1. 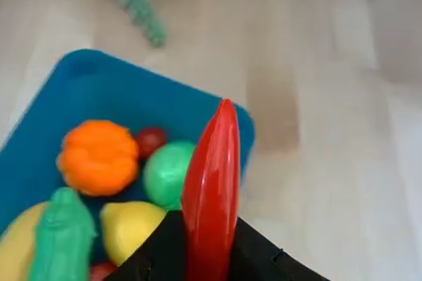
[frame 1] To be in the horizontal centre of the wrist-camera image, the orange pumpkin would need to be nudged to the right.
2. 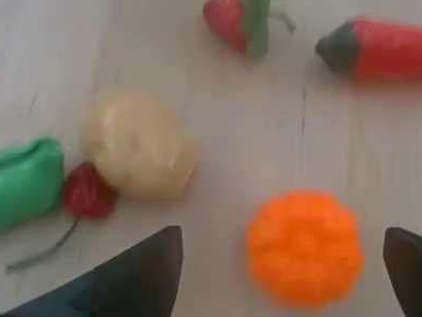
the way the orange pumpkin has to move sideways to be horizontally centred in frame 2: left.
